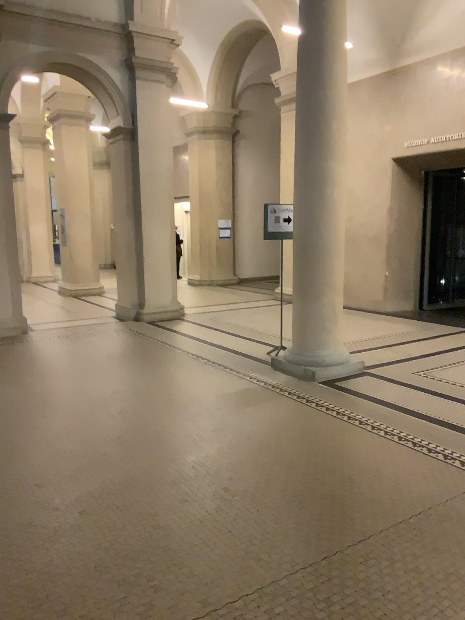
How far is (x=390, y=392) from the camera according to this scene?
470cm

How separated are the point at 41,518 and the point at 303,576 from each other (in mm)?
1402

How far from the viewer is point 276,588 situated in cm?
219

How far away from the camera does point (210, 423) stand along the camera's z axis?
4012mm

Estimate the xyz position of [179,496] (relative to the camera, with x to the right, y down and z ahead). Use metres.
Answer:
(-0.30, 1.10, 2.93)

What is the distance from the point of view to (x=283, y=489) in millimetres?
2996

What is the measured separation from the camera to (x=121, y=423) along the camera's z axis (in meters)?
4.00

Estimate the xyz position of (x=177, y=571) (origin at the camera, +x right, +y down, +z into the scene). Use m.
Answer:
(-0.24, 1.20, 2.31)

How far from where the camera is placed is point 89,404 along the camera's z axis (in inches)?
173

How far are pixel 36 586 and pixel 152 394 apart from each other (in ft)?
8.07

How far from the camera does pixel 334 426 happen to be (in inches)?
155

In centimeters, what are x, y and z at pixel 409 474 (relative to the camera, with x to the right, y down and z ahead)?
(109, 105, 316)

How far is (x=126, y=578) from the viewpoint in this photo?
2.26 metres

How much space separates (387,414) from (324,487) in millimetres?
1380

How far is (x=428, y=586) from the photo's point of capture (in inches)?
86.9

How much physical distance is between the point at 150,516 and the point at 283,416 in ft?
5.49
